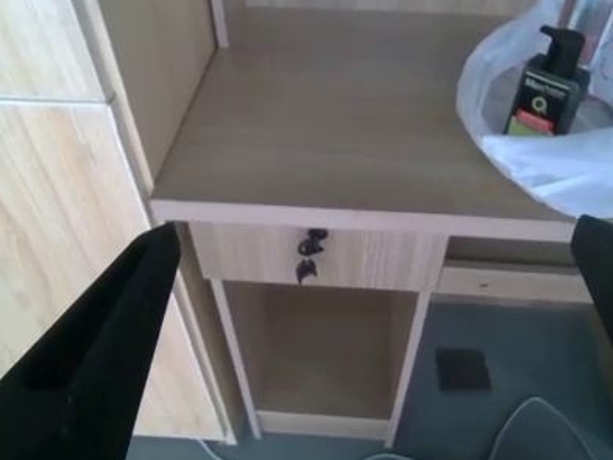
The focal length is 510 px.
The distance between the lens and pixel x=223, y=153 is 57cm.
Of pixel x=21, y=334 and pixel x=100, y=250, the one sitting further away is pixel x=21, y=334.
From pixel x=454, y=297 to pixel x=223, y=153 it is 80cm.
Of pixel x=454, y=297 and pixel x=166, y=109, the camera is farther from pixel x=454, y=297.
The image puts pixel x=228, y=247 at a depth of 57cm.
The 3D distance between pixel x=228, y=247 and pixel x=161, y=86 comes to 18cm.
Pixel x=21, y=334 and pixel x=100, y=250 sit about 24cm from each other.
